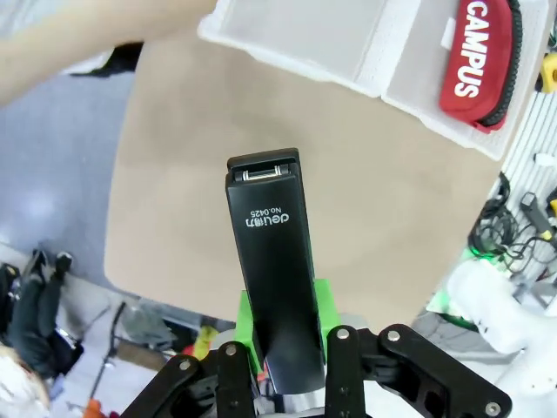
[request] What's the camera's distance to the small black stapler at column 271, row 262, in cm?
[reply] Around 11.6 cm.
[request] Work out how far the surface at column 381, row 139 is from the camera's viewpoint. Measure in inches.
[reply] Around 16.7 in.
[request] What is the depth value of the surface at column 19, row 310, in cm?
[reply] Around 101.9 cm.
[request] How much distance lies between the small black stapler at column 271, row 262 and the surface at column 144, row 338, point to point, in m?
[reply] Around 1.777 m.
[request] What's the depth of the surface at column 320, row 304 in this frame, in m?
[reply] Around 0.125 m.
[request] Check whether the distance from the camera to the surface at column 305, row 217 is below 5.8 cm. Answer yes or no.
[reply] No.
